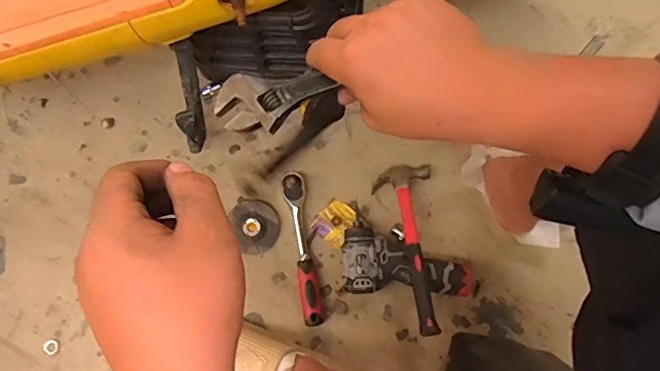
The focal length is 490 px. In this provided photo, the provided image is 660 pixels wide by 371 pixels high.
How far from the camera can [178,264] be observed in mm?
226

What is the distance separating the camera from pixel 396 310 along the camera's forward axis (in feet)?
2.73

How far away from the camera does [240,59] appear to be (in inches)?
30.87

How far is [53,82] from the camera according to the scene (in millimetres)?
889

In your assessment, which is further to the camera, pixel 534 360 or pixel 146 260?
pixel 534 360

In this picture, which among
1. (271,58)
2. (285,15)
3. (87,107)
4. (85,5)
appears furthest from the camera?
(87,107)

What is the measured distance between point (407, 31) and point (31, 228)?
801 mm

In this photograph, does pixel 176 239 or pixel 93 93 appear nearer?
pixel 176 239

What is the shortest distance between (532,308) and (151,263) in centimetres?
78.5

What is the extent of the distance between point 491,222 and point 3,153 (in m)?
0.88

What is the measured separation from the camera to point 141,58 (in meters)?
0.90

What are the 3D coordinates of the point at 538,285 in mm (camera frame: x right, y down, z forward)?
(368, 177, 862)

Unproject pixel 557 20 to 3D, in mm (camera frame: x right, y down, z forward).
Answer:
(459, -334, 988)

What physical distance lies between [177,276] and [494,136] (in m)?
0.20

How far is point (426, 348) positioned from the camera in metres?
0.82

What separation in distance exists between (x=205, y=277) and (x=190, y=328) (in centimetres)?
2.4

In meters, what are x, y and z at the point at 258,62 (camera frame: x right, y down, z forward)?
(-0.115, -0.195, 0.779)

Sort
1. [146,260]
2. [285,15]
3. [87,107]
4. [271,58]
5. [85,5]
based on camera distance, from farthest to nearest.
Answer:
1. [87,107]
2. [271,58]
3. [285,15]
4. [85,5]
5. [146,260]

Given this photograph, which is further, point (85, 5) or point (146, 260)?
point (85, 5)

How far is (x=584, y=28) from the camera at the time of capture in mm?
998

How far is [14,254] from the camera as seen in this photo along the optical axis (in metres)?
0.84

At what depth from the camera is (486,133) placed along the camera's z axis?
29.9 centimetres

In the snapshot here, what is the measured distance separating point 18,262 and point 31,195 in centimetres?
11.8
